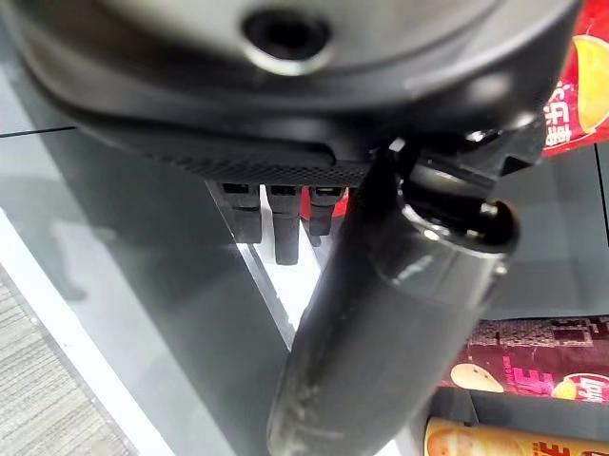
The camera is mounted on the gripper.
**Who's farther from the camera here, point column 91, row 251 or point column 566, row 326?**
point column 91, row 251

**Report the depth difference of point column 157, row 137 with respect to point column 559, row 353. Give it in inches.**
-6.1

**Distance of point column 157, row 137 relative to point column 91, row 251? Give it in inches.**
17.0

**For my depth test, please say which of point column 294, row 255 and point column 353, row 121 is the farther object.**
point column 294, row 255

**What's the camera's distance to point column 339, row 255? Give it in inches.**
2.6

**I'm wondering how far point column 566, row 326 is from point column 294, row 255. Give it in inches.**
8.5

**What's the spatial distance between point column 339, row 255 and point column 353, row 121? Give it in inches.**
1.1

